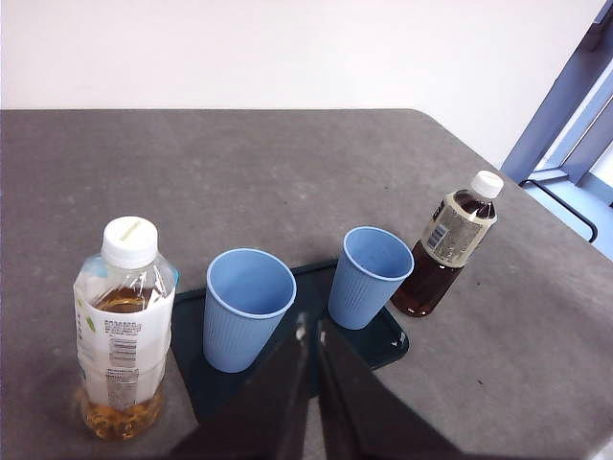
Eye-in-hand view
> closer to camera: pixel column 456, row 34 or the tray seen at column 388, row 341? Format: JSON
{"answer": "tray seen at column 388, row 341"}
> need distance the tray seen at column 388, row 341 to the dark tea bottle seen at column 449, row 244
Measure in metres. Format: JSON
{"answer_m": 0.143}
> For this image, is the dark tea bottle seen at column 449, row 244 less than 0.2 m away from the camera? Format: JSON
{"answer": false}
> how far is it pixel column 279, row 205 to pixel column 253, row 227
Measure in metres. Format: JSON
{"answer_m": 0.075}
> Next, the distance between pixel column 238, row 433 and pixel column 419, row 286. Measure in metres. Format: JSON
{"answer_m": 0.517}
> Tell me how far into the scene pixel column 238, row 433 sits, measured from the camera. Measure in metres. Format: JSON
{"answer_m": 0.072}
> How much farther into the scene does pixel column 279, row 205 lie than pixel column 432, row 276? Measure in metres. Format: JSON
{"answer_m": 0.138}
